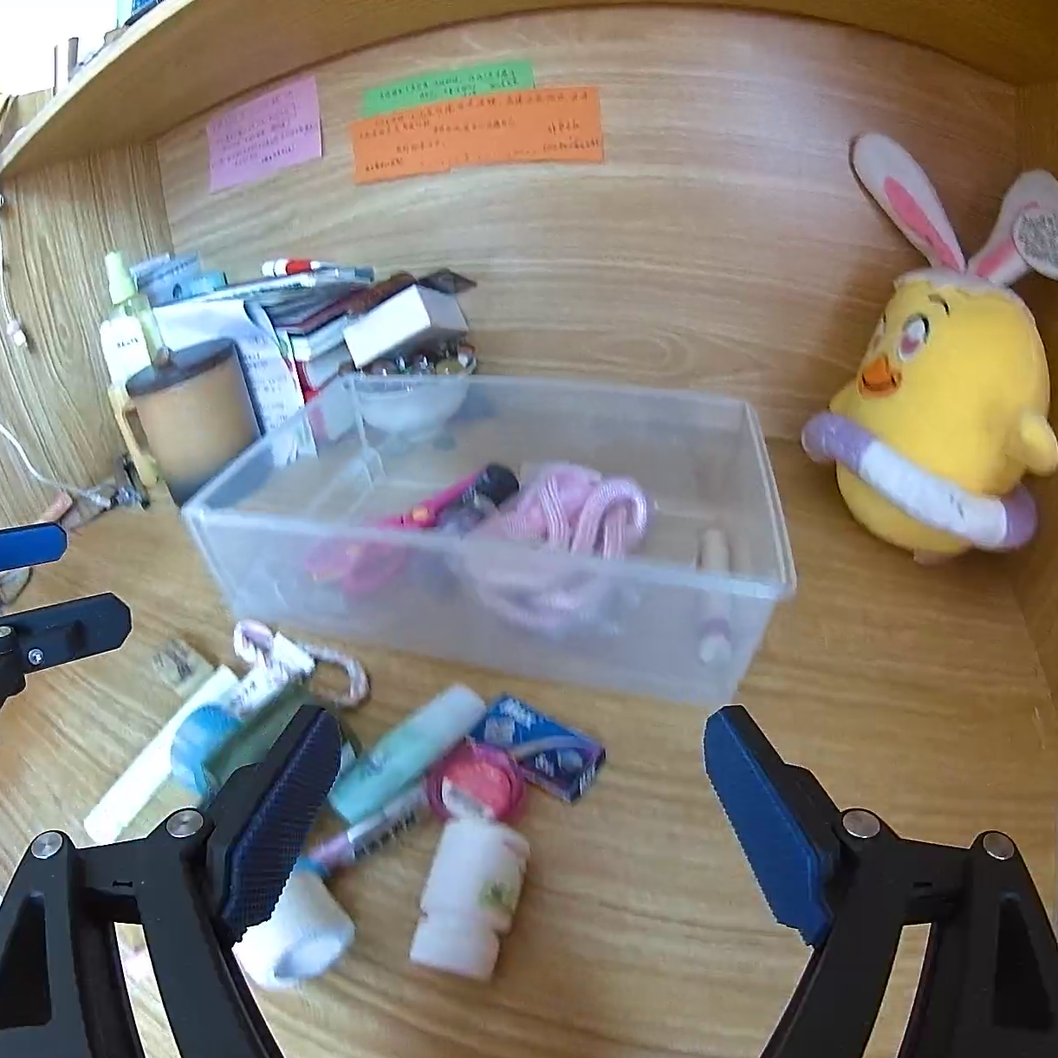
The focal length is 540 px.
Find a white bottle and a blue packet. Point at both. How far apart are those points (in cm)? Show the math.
White bottle: at (469, 902), depth ≈ 13.6 cm
Blue packet: at (542, 758), depth ≈ 19.4 cm
Difference across the image ≈ 3.6 cm
Depth difference = 19.4 − 13.6 = 5.8 cm
Distance = √(difference across the image² + depth difference²) = √(3.6² + 5.8²) = 6.8 cm
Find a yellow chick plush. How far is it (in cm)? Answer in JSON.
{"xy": [944, 435], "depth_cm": 20.2}
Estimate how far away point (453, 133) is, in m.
0.306
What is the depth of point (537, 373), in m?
0.424
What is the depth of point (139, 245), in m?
0.379
